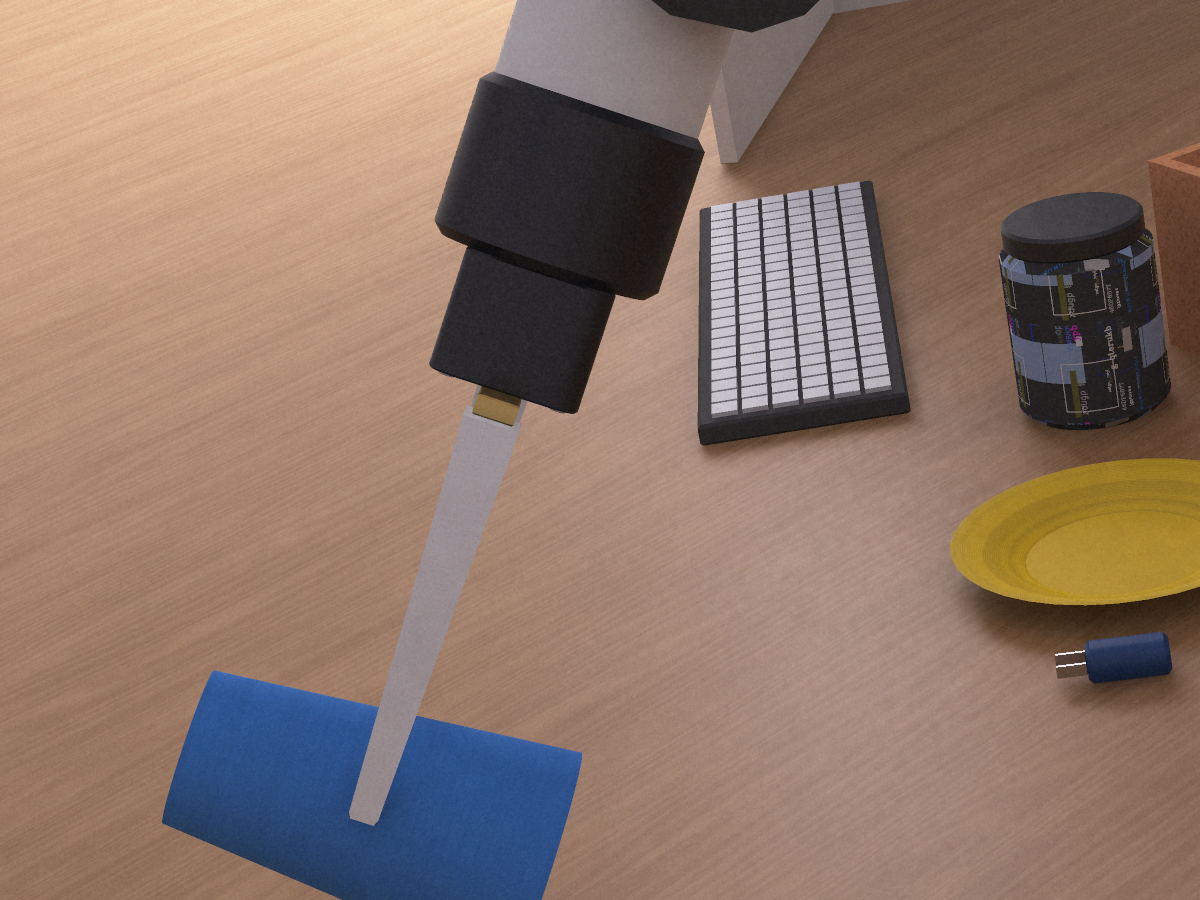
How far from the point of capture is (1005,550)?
5.251 feet

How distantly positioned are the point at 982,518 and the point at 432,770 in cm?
80.0

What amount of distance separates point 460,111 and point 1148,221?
79.8 centimetres

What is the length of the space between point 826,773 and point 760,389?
47.2 centimetres

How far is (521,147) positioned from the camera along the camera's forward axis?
0.840 meters

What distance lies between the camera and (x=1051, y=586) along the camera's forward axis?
156.2 centimetres

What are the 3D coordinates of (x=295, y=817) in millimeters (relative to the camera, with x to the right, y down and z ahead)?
(-88, 106, 866)

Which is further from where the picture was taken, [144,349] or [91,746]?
[144,349]

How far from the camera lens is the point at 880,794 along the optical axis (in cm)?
140.2

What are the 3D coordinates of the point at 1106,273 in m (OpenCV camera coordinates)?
(0.289, -0.101, 1.709)

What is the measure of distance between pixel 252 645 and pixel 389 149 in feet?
3.207

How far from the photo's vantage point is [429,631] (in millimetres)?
837

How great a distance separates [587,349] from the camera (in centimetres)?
84.8

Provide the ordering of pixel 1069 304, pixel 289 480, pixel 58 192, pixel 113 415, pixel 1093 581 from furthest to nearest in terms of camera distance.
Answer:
pixel 58 192, pixel 113 415, pixel 289 480, pixel 1069 304, pixel 1093 581

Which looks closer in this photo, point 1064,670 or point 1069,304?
point 1064,670

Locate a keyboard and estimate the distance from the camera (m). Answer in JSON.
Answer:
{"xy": [795, 315], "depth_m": 1.981}

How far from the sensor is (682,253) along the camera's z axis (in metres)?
2.187

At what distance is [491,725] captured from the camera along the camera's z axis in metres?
1.543

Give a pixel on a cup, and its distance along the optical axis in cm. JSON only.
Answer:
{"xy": [433, 818], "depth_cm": 86.3}
